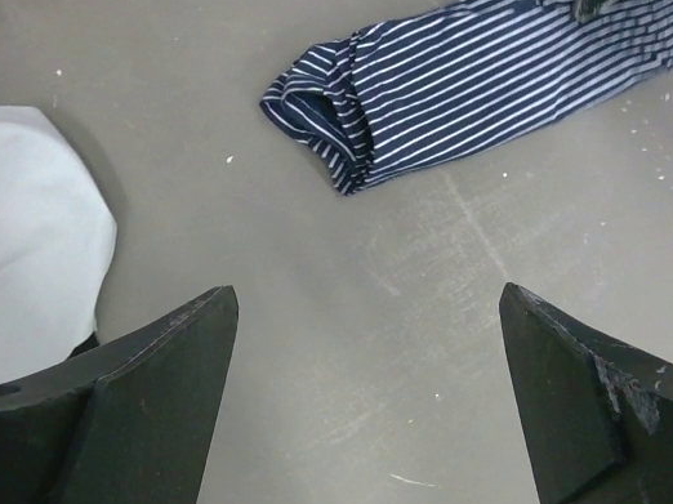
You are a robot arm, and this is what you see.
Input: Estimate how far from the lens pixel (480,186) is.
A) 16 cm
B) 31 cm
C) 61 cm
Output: B) 31 cm
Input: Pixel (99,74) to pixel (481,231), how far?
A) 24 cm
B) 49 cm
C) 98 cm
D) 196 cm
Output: A) 24 cm
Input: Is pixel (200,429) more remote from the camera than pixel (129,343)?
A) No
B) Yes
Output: B) Yes
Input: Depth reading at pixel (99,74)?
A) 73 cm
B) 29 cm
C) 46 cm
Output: B) 29 cm
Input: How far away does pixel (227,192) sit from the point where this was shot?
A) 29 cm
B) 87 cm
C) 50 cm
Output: A) 29 cm
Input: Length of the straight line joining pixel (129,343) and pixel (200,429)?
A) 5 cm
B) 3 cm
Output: B) 3 cm
